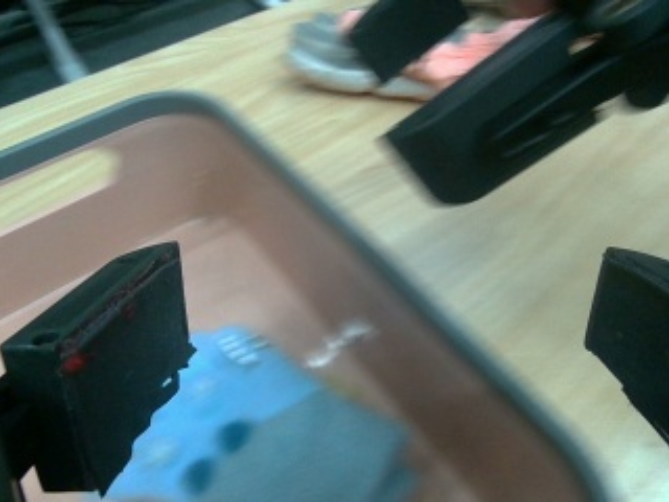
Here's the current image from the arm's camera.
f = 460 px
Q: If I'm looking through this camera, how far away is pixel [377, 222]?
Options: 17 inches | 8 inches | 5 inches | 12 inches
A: 12 inches
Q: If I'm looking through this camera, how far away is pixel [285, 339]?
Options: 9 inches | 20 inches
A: 9 inches
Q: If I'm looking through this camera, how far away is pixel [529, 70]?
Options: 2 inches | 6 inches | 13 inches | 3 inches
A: 3 inches
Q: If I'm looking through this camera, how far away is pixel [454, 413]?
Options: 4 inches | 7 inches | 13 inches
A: 7 inches
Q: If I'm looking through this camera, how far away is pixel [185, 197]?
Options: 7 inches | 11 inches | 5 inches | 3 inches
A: 11 inches
